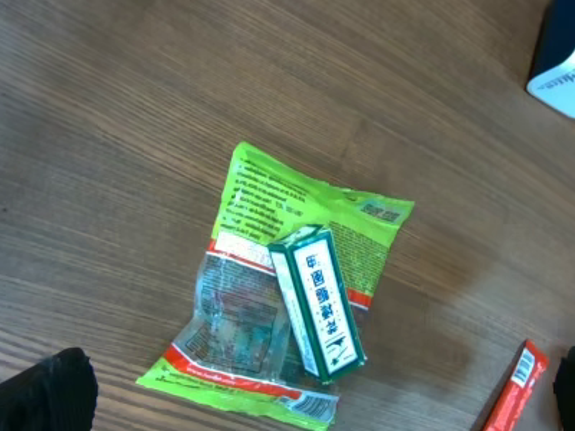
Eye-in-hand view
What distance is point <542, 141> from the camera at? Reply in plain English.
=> The camera's distance to point <542, 141> comes out to 42.0 centimeters.
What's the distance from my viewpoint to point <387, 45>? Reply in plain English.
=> The estimated depth of point <387, 45> from the camera is 36.1 centimeters.
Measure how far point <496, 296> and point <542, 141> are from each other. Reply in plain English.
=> Measured point to point, point <496, 296> and point <542, 141> are 15.4 centimeters apart.
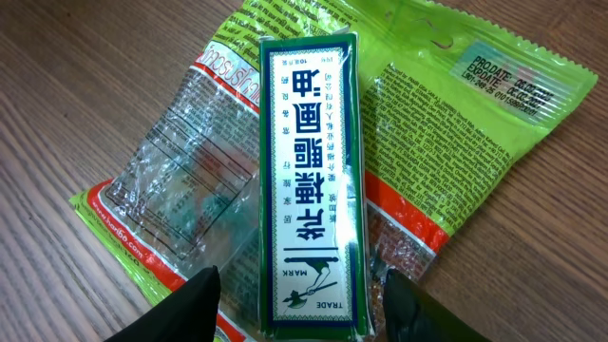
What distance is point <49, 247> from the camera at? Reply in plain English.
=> The camera's distance to point <49, 247> comes out to 15.9 centimeters.
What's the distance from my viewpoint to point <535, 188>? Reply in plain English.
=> The estimated depth of point <535, 188> from the camera is 12.7 centimeters.
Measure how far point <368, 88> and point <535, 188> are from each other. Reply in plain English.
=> Measured point to point, point <368, 88> and point <535, 188> are 8.2 centimeters apart.
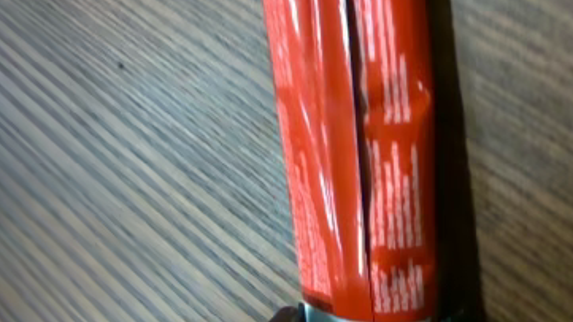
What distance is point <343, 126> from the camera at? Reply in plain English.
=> The camera's distance to point <343, 126> comes out to 8.1 centimeters.
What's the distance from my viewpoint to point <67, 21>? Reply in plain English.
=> The estimated depth of point <67, 21> from the camera is 14.3 centimeters.
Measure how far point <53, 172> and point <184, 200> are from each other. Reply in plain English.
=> Measured point to point, point <53, 172> and point <184, 200> are 5.6 centimeters apart.
